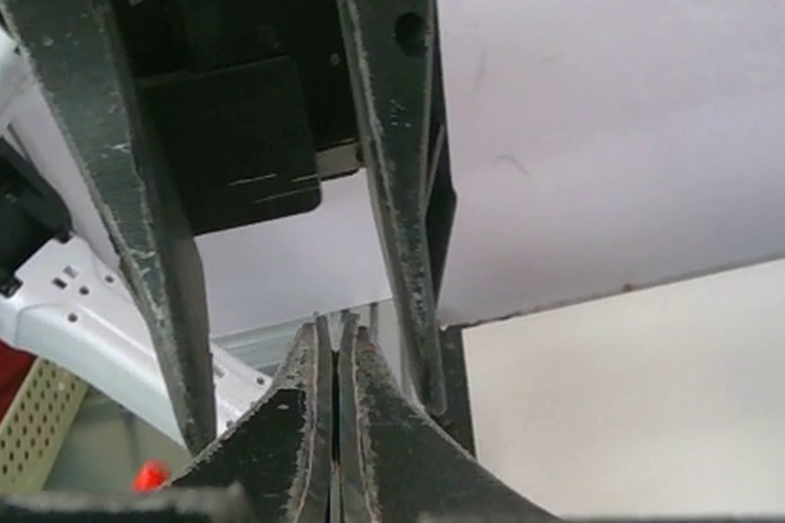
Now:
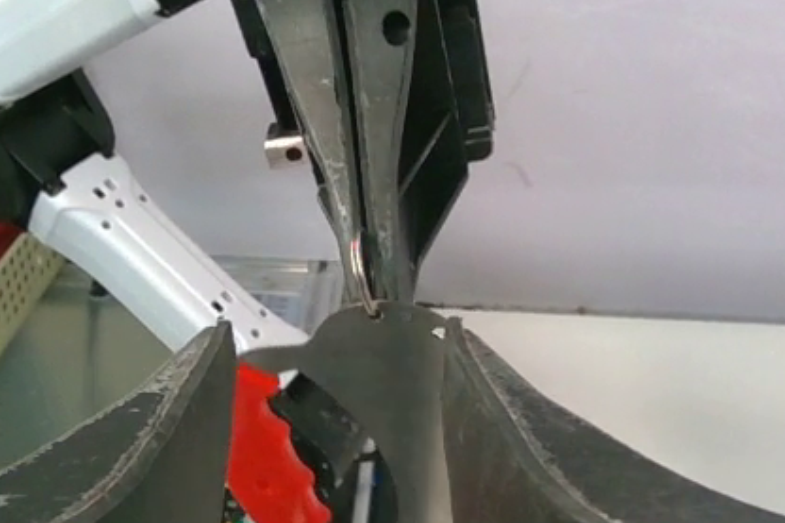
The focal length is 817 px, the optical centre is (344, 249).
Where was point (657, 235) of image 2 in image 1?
[681, 186]
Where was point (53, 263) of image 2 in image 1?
[78, 384]
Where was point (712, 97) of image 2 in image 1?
[689, 25]
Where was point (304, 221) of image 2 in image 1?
[312, 275]
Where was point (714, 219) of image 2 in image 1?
[737, 153]
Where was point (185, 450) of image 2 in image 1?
on the gripper
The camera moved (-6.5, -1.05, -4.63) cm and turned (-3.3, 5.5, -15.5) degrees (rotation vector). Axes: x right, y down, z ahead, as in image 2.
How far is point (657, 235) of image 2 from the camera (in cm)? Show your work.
Same point in image 1: (681, 186)
Lens distortion: small
Corrected for the turn = (681, 186) rotated by (3.3, -5.5, 15.5) degrees = (605, 221)
Disparity in x = 605 − 657 = -52 px
Pixels from centre = 605 − 344 = 261 px
Depth = (focal length × move right − pixels from centre × move ahead) ÷ disparity = (817 × (-6.5) − 261 × (-4.63)) ÷ (-52) = (-5310.5 − (-1208.43)) ÷ (-52) = -4102.07 ÷ (-52) = 78.9 cm
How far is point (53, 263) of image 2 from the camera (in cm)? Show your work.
Same point in image 1: (78, 384)
Lens distortion: small
Corrected for the turn = (78, 384) rotated by (3.3, -5.5, 15.5) degrees = (-31, 252)
Disparity in x = -31 − 53 = -84 px
Pixels from centre = -31 − 344 = -375 px
Depth = (focal length × move right − pixels from centre × move ahead) ÷ disparity = (817 × (-6.5) − (-375) × (-4.63)) ÷ (-84) = (-5310.5 − 1736.25) ÷ (-84) = -7046.75 ÷ (-84) = 83.9 cm
